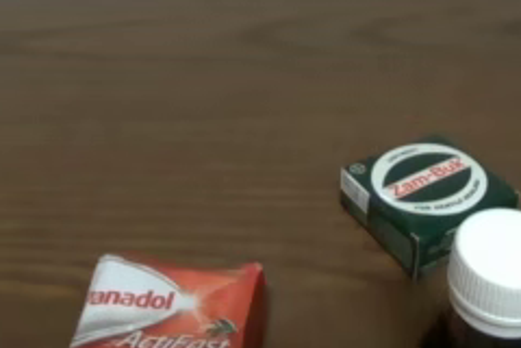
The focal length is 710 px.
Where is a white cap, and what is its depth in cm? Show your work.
Location: (506, 270)
Opposite edges: (507, 209), (507, 338)
Size in the image = 338 - 209 = 129 px
Actual size: about 3.4 cm
Distance from the camera = focal length * actual size / size in the image = 710 * 3.4 / 129 = 18.7 cm
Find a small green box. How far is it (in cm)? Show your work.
Location: (415, 185)
Opposite edges: (370, 231), (470, 157)
Size in the image = sqrt((470 - 370)^2 + (231 - 157)^2) = 124 px
Actual size: about 6.2 cm
Distance from the camera = focal length * actual size / size in the image = 710 * 6.2 / 124 = 35.5 cm
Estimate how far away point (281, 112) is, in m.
0.45
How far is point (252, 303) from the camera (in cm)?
27.9
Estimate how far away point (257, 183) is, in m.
0.39
